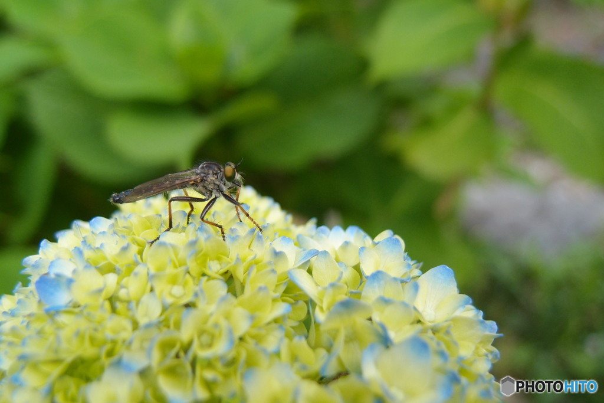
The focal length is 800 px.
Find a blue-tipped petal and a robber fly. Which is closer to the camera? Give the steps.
Blue-tipped petal: pixel (346, 313), depth ≈ 8.9 cm
Robber fly: pixel (195, 180), depth ≈ 11.4 cm
Comparison: 8.9 < 11.4
Closer to the camera: blue-tipped petal
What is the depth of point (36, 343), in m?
0.09
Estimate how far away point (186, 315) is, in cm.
8.7
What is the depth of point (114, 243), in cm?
9.8
